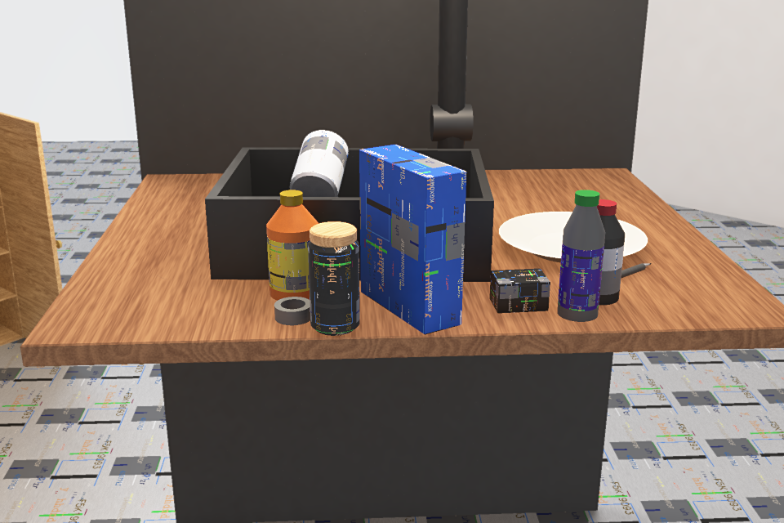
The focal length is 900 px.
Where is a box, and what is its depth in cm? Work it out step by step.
Pixel: (412, 236)
Edge pixels: (412, 151), (412, 326)
Size in the image = 326 - 151 = 175 px
True size ~ 22.1 cm
Distance = focal length * true size / size in the image = 900 * 22.1 / 175 = 113.7 cm
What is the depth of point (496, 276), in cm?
118.6
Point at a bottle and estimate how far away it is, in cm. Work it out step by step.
Pixel: (289, 248)
Edge pixels: (292, 190), (292, 296)
Size in the image = 296 - 190 = 106 px
True size ~ 14.1 cm
Distance = focal length * true size / size in the image = 900 * 14.1 / 106 = 119.7 cm
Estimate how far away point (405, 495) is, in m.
2.121
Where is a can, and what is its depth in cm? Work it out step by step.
Pixel: (320, 165)
Edge pixels: (298, 159), (343, 170)
Size in the image = sqrt((343 - 298)**2 + (170 - 159)**2) = 46 px
True size ~ 7.0 cm
Distance = focal length * true size / size in the image = 900 * 7.0 / 46 = 137.0 cm
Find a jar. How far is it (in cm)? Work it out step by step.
Pixel: (334, 278)
Edge pixels: (333, 221), (334, 335)
Size in the image = sqrt((334 - 333)**2 + (335 - 221)**2) = 114 px
True size ~ 13.9 cm
Distance = focal length * true size / size in the image = 900 * 13.9 / 114 = 109.7 cm
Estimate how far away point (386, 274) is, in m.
1.172
